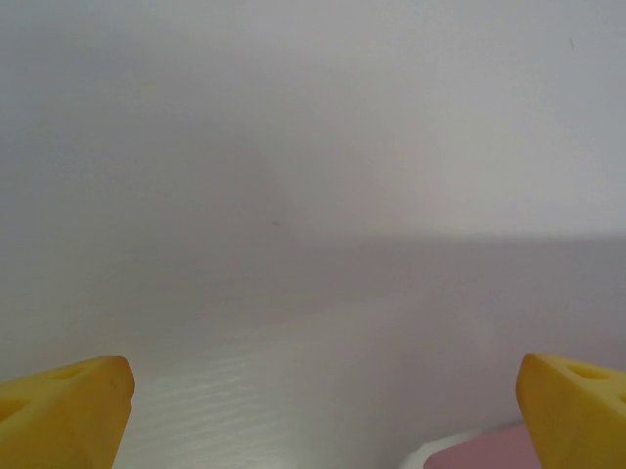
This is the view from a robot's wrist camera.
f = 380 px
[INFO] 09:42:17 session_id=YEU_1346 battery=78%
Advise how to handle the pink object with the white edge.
Grip it gently by its edges.
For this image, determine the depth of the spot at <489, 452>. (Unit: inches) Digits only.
6.3
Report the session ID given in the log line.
YEU_1346
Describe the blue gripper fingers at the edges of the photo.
The gripper fingers are yellow, not blue.
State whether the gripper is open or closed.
The gripper is open.
